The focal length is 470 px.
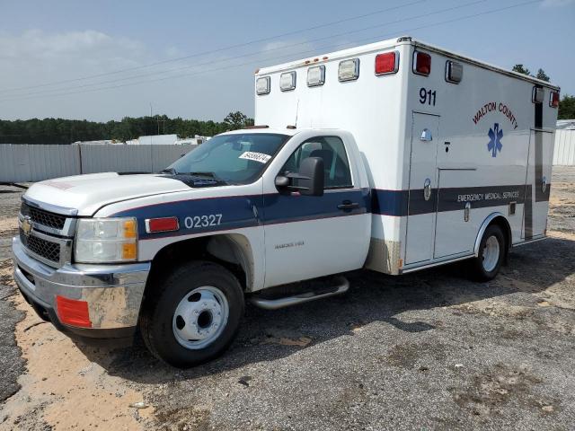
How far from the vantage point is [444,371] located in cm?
385

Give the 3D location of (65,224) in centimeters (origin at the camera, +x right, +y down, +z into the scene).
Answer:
(-156, 7, 332)

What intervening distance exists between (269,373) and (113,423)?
1.21 meters

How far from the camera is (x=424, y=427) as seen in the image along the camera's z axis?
3072 mm

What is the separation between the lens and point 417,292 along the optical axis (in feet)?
19.6

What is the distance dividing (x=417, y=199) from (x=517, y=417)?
247 centimetres

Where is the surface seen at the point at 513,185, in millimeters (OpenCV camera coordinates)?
(3187, -425, 6656)

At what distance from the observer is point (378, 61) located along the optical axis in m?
4.86

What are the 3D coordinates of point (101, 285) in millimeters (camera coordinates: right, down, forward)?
(-1267, 473, 3207)

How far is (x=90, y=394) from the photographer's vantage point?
11.2 feet

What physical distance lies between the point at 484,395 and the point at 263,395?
5.37 feet

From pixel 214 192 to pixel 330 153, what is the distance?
4.93ft

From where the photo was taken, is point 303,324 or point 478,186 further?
point 478,186

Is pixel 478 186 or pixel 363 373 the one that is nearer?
pixel 363 373

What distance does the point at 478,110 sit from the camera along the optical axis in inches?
229

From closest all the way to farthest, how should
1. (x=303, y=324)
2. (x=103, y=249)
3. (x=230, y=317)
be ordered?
(x=103, y=249), (x=230, y=317), (x=303, y=324)

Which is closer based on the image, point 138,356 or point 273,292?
point 138,356

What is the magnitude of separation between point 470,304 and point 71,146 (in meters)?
23.2

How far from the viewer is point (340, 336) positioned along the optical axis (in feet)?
14.8

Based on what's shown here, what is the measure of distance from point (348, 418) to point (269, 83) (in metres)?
4.34

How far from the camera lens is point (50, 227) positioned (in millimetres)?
3480

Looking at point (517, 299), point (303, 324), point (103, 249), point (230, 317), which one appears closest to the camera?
point (103, 249)

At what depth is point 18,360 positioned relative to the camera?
3904 mm
